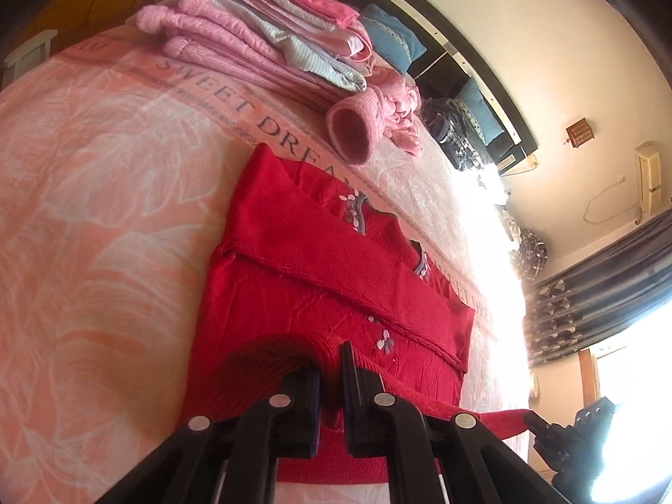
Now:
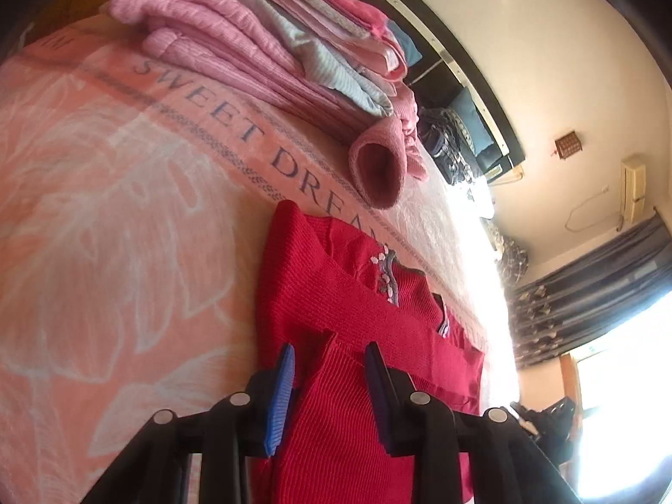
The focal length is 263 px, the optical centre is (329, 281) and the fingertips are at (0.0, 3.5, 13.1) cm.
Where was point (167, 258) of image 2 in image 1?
[173, 170]
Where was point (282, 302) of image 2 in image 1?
[248, 201]
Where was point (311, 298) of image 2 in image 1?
[274, 204]
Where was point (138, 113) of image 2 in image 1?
[162, 93]
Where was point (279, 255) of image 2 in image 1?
[250, 174]
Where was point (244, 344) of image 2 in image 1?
[215, 226]
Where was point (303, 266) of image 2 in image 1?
[268, 184]
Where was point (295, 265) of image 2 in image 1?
[262, 182]
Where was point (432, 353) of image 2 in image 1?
[399, 280]
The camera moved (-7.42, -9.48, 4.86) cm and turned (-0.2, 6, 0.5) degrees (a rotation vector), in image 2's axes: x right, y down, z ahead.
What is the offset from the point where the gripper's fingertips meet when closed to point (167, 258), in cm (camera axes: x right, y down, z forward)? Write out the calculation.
In image 1: (173, 170)
Lens distortion: too large to triangulate
Estimated depth ~ 14.6 cm
Right of the camera ~ -10.4 cm
Down from the camera ~ -1.5 cm
From the fingertips = (right, down, depth) - fingertips = (-10.4, -1.5, 14.6) - (0.0, 3.5, 13.1) = (-10.4, -5.0, 1.5) cm
Between the fingers? no
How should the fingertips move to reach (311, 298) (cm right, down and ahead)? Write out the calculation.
In image 1: (274, 204)
Lens distortion: small
With the camera's turn undone = (274, 204) rotated by (0.2, -6, -0.5) degrees = (244, 201)
Parallax in y = 201 - 298 = -97 px
Pixels from centre = 201 - 281 = -80 px
Depth = (focal length * move down - pixels from centre * move ahead) / parallax = (263 * (-9.48) - (-80) * 4.86) / (-97) = (-2493.24 - (-388.8)) / (-97) = -2104.44 / (-97) = 21.7 cm
Right of the camera = (x - centre x) * depth / focal length = (311 - 329) * 21.7 / 263 = -1.5 cm
Down from the camera = (y - centre y) * depth / focal length = (298 - 281) * 21.7 / 263 = 1.4 cm
From the fingertips = (right, down, depth) - fingertips = (-1.5, 1.4, 21.7) - (0.0, 3.5, 13.1) = (-1.5, -2.1, 8.6) cm
Between the fingers? no
